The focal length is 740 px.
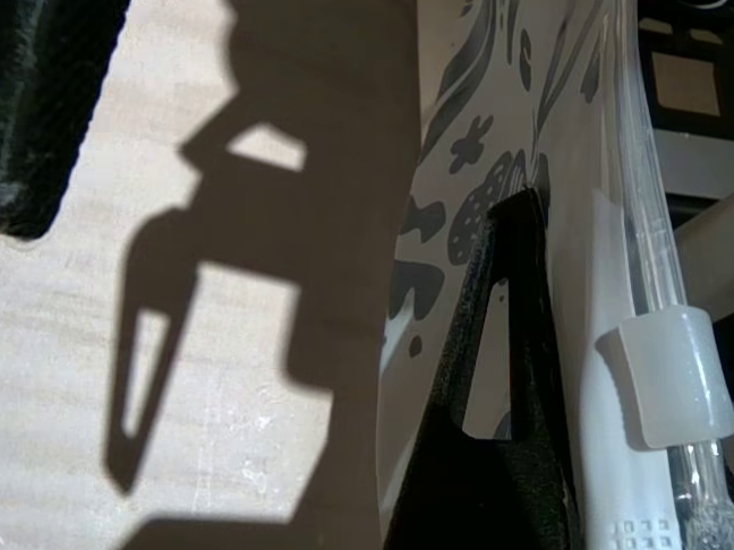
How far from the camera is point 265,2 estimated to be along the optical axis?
10.46 inches

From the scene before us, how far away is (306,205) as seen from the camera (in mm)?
244

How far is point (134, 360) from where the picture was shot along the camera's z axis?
0.21 meters

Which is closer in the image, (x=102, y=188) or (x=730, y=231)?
(x=102, y=188)

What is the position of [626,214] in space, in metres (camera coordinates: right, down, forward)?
(0.026, -0.006, 0.071)

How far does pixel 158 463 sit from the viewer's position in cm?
20.8

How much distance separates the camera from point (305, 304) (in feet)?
0.76

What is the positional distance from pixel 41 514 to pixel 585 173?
17.1cm

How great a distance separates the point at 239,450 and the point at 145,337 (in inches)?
1.63

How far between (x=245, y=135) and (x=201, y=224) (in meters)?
0.04

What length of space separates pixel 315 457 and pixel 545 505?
0.15 metres

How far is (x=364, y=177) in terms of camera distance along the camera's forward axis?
0.25 metres

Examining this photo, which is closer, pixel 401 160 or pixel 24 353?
pixel 24 353

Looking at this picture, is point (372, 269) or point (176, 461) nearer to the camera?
point (176, 461)

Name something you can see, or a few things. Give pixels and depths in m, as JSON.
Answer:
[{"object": "slider", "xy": [668, 372], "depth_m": 0.063}]

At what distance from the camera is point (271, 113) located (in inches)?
9.92

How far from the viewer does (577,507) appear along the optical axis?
68 mm

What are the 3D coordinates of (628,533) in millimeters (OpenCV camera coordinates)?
(23, 23, 64)
